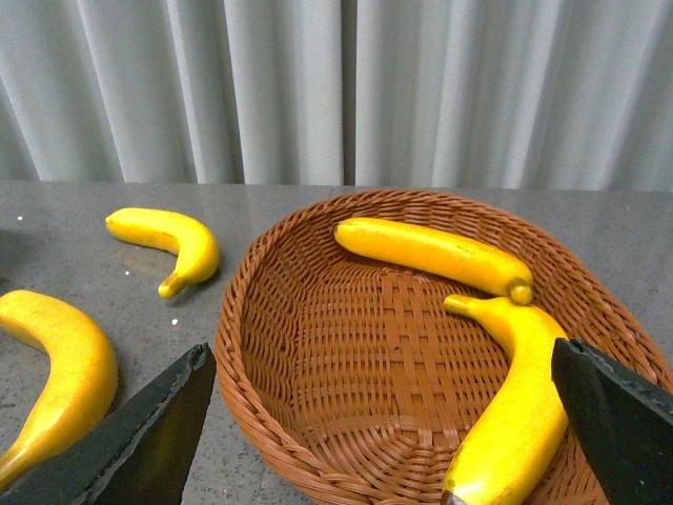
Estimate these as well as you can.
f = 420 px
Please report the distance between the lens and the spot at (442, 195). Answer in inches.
16.6 in
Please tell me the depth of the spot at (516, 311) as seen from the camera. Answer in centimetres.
29.9 cm
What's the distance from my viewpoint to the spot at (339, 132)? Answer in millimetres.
621 mm
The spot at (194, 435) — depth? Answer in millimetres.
89 mm
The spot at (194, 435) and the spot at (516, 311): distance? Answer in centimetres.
26.4 cm
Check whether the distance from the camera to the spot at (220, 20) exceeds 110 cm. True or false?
false
